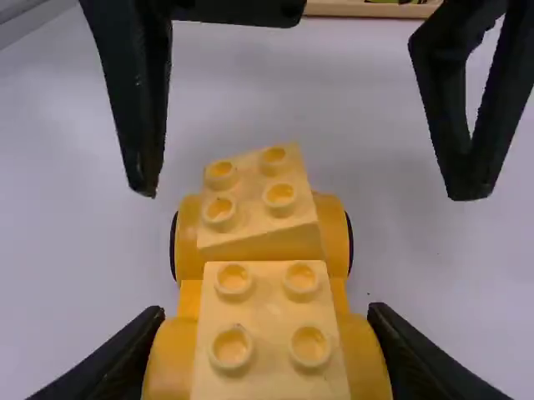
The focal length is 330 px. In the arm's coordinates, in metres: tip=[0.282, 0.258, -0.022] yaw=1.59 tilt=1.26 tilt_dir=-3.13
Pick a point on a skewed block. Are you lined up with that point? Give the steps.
Skewed block: pixel (258, 202)
Spot straight below the gripper: (270, 323)
Error right in the picture ≈ -0.004 m
Error up in the picture ≈ 0.021 m
Picture right, in the arm's axes = (cos(yaw), sin(yaw)) = (cos(1.59), sin(1.59)) = (-0.019, 1.000)
Picture up, in the arm's axes = (-sin(yaw), cos(yaw)) = (-1.000, -0.019)
Move = error right × picture right + error up × picture up = -0.004 × (-0.019, 1.000) + 0.021 × (-1.000, -0.019) = (-0.021, -0.004) m
Goal = tip + move = (0.282, 0.258) + (-0.021, -0.004) = (0.261, 0.254) m
Length of the move = √((-0.021)² + (-0.004)²) = 0.021 m
Lined up (within 0.02 m)? 0.021 ≥ 0.02, so no
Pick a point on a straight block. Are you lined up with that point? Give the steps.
Straight block: pixel (267, 320)
Spot straight below the gripper: (270, 323)
Error right in the picture ≈ -0.001 m
Error up in the picture ≈ -0.009 m
Picture right, in the arm's axes = (cos(yaw), sin(yaw)) = (cos(1.59), sin(1.59)) = (-0.019, 1.000)
Picture up, in the arm's axes = (-sin(yaw), cos(yaw)) = (-1.000, -0.019)
Move = error right × picture right + error up × picture up = -0.001 × (-0.019, 1.000) + (-0.009) × (-1.000, -0.019) = (0.009, -0.001) m
Goal = tip + move = (0.282, 0.258) + (0.009, -0.001) = (0.291, 0.257) m
Length of the move = √(0.009² + (-0.001)²) = 0.009 m
Lined up (within 0.02 m)? 0.009 < 0.02, so yes
